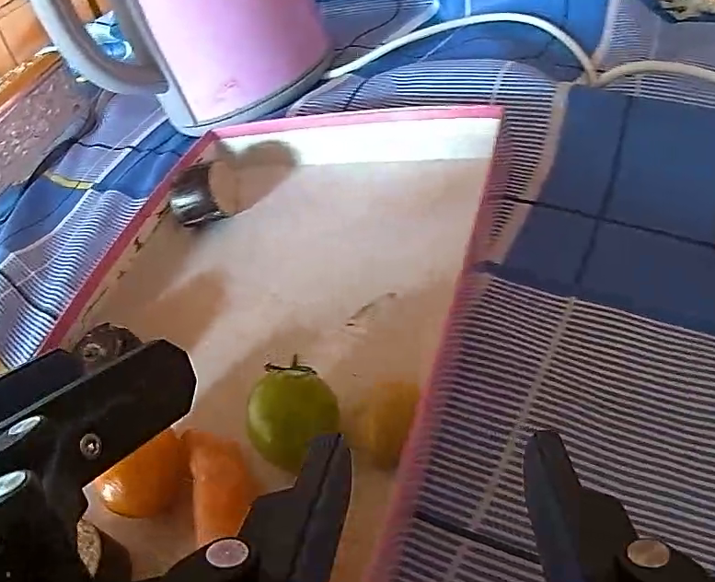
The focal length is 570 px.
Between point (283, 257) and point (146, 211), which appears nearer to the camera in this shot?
point (283, 257)

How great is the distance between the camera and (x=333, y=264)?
0.26m

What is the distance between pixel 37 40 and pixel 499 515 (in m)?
1.08

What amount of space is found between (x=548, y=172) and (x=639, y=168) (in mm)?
47

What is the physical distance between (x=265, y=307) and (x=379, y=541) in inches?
5.49

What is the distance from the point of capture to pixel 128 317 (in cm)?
27.8

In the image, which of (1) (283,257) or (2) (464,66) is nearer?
(1) (283,257)

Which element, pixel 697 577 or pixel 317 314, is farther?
pixel 317 314

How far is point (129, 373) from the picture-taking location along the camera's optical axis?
114 mm

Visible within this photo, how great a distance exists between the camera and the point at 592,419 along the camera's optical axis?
0.584ft

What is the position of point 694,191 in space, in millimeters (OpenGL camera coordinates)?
(158, 48, -230)

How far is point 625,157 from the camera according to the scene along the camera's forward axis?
0.25m

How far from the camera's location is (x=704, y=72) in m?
0.25

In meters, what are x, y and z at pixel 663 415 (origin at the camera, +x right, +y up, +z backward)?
(0.104, -0.043, -0.170)

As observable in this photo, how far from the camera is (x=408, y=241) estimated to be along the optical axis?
0.842 feet

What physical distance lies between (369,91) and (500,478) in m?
0.26

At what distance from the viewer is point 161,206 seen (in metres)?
0.31
